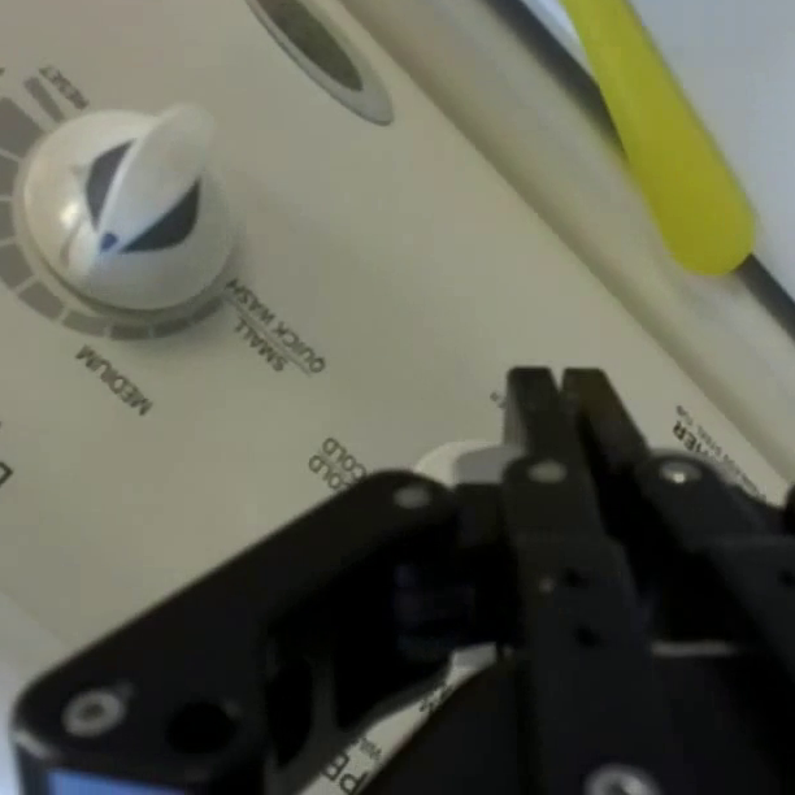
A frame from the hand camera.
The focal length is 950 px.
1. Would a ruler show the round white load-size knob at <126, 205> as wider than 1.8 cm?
Yes
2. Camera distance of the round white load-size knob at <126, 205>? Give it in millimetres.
158 mm
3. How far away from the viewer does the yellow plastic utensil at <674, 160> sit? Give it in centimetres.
24.8 cm
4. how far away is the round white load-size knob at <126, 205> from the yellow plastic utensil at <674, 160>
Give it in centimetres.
15.1 cm
